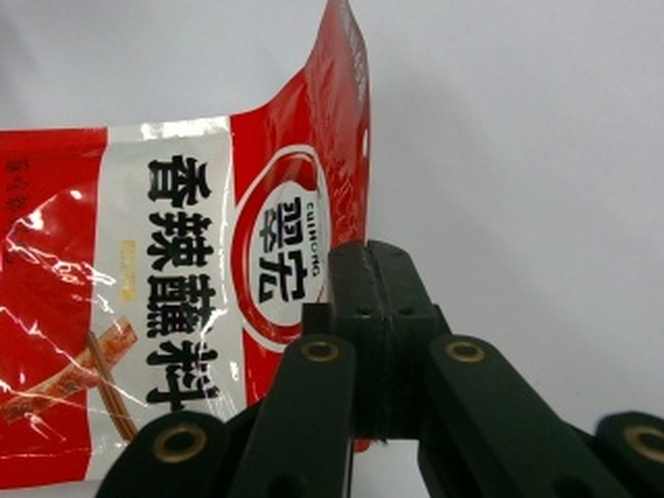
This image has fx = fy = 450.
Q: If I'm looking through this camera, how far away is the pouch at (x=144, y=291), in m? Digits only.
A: 0.180
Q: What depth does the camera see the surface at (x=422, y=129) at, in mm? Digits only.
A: 217
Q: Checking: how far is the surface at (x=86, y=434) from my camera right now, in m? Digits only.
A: 0.158
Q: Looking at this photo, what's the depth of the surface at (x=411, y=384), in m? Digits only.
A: 0.081
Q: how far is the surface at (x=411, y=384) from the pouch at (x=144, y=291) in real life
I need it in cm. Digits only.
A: 13.4
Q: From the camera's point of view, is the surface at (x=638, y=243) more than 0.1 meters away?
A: yes
